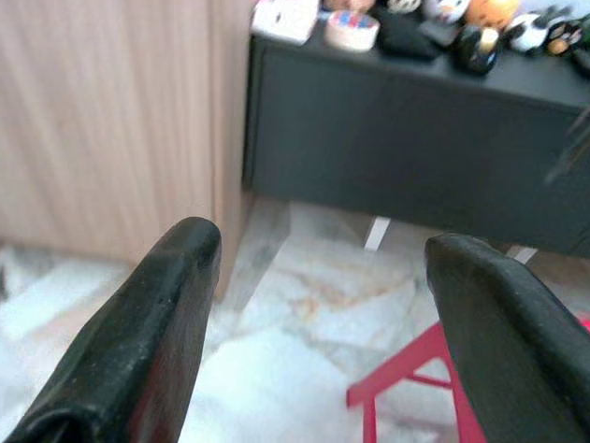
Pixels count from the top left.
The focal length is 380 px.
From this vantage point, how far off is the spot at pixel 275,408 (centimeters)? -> Approx. 75.9 centimeters.
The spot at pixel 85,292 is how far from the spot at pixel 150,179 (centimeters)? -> Approx. 39.3 centimeters.
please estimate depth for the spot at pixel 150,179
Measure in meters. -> Approx. 0.654 meters.
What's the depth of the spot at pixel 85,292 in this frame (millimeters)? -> Approx. 867 millimeters.
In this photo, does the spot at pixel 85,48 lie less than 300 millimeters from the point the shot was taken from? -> No.
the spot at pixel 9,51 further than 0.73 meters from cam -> No.
